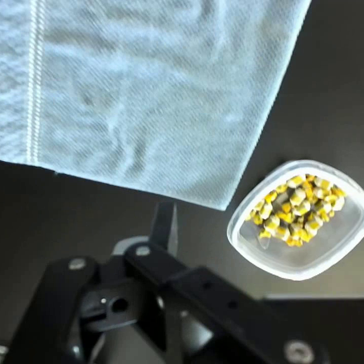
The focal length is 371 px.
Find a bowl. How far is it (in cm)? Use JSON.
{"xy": [300, 219], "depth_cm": 53.7}
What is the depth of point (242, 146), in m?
0.479
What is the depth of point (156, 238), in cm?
12.6
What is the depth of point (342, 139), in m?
0.488
